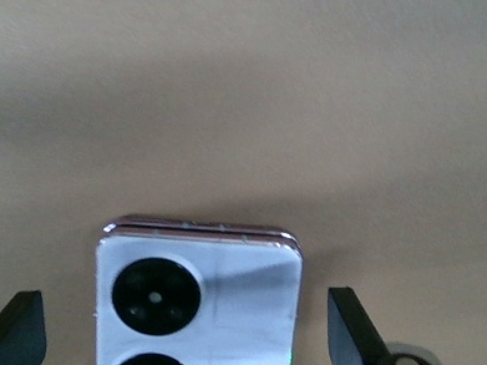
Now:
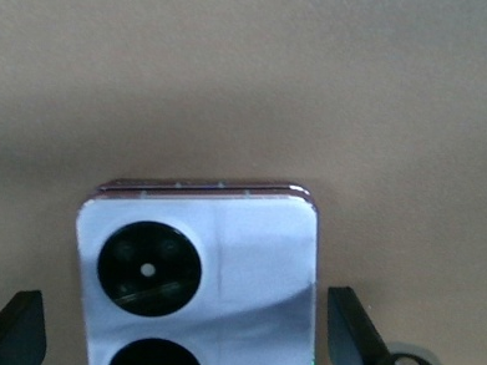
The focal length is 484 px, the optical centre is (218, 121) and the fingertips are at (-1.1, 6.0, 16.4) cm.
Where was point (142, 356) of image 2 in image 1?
out of view
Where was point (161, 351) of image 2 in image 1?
[159, 364]
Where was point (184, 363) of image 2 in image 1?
out of view
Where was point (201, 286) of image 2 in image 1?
[198, 313]
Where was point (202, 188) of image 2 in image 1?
[206, 230]
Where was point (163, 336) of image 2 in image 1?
[163, 352]
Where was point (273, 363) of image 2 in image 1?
out of view
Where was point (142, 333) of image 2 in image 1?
[145, 348]
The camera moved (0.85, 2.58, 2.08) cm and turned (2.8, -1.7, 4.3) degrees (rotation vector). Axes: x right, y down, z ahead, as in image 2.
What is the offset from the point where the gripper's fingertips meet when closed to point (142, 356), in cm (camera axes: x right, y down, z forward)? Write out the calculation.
Same point in image 1: out of view, so can't triangulate
Estimated depth ≈ 14.5 cm
Right of the camera = (x - centre x) · depth / focal length = (142 - 218) · 14.5 / 484 = -2.3 cm
Down from the camera = (y - centre y) · depth / focal length = (356 - 121) · 14.5 / 484 = 7.0 cm
From the fingertips = (right, down, depth) - fingertips = (-2.3, 7.0, 14.5) - (-1.1, 6.0, 16.4) = (-1.2, 1.0, -1.9) cm
Between the fingers? yes
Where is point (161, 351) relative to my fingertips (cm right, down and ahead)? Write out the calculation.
Same point in image 1: (159, 364)
Lens distortion: small
Without the rotation = (159, 364) rotated by (-2.8, 1.7, -4.3) degrees = (192, 397)
Disparity in y = 397 - 351 = 46 px
Pixels from centre = 397 - 121 = 276 px
Depth = (focal length · move down - pixels from centre · move ahead) / disparity = (484 · 2.58 - 276 · 2.08) / 46 = (1248.72 - 574.08) / 46 = 674.64 / 46 = 14.7 cm
Right of the camera = (x - centre x) · depth / focal length = (161 - 218) · 14.7 / 484 = -1.7 cm
Down from the camera = (y - centre y) · depth / focal length = (351 - 121) · 14.7 / 484 = 7.0 cm
From the fingertips = (right, down, depth) - fingertips = (-1.7, 7.0, 14.7) - (-1.1, 6.0, 16.4) = (-0.6, 1.0, -1.7) cm
Between the fingers? yes
